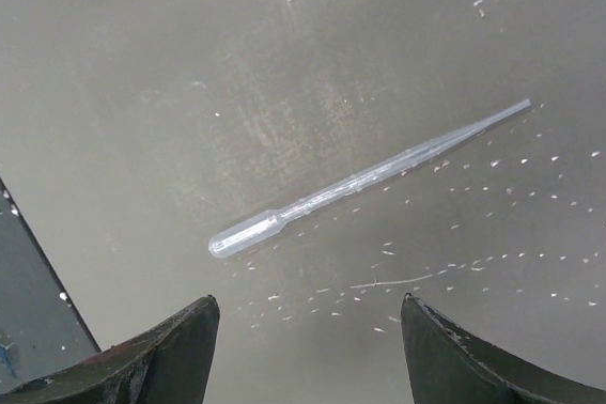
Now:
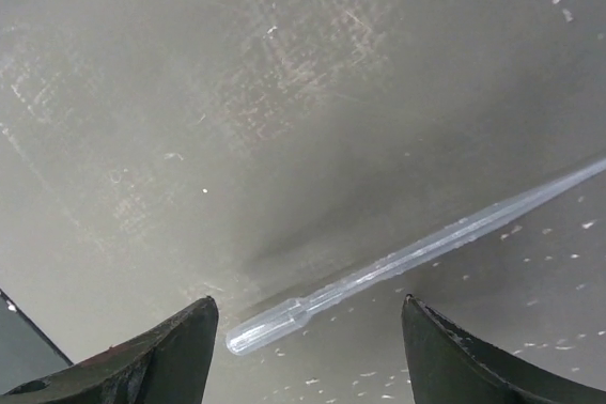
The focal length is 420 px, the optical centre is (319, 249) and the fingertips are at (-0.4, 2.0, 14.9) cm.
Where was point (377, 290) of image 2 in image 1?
[339, 208]
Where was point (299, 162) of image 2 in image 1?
[293, 97]
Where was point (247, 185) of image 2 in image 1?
[251, 112]
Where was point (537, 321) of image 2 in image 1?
[458, 243]
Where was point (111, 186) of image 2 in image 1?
[140, 104]
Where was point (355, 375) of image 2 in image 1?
[312, 291]
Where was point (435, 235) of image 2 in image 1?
[386, 162]
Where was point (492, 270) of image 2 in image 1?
[427, 197]
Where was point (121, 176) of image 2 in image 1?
[151, 97]
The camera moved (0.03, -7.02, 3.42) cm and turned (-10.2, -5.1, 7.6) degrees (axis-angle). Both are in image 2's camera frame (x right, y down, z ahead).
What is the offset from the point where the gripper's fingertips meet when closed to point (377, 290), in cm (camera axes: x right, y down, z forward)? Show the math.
Same point in image 1: (339, 208)
Lens distortion: small
Without the rotation = (339, 208) rotated by (10.2, 5.1, -7.6) degrees = (367, 125)
Parallax in y = 125 - 290 = -165 px
Pixels from centre = 125 - 249 = -124 px
Depth = (focal length * move down - pixels from centre * move ahead) / parallax = (420 * (-7.02) - (-124) * 3.42) / (-165) = (-2948.4 - (-424.08)) / (-165) = -2524.32 / (-165) = 15.3 cm
Right of the camera = (x - centre x) * depth / focal length = (377 - 319) * 15.3 / 420 = 2.1 cm
Down from the camera = (y - centre y) * depth / focal length = (290 - 249) * 15.3 / 420 = 1.5 cm
Offset = (right, down, depth) - fingertips = (2.1, 1.5, 15.3) - (-0.4, 2.0, 14.9) = (2.5, -0.5, 0.4) cm
Would the fingertips close on that exact spot? maybe
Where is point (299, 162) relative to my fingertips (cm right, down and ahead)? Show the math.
Same point in image 1: (293, 97)
Lens distortion: small
Without the rotation = (293, 97) rotated by (10.2, 5.1, -7.6) degrees = (303, 9)
Parallax in y = 9 - 162 = -153 px
Pixels from centre = 9 - 249 = -240 px
Depth = (focal length * move down - pixels from centre * move ahead) / parallax = (420 * (-7.02) - (-240) * 3.42) / (-153) = (-2948.4 - (-820.8)) / (-153) = -2127.6 / (-153) = 13.9 cm
Right of the camera = (x - centre x) * depth / focal length = (299 - 319) * 13.9 / 420 = -0.7 cm
Down from the camera = (y - centre y) * depth / focal length = (162 - 249) * 13.9 / 420 = -2.9 cm
Offset = (right, down, depth) - fingertips = (-0.7, -2.9, 13.9) - (-0.4, 2.0, 14.9) = (-0.3, -4.9, -1.0) cm
Would the fingertips close on that exact spot? no
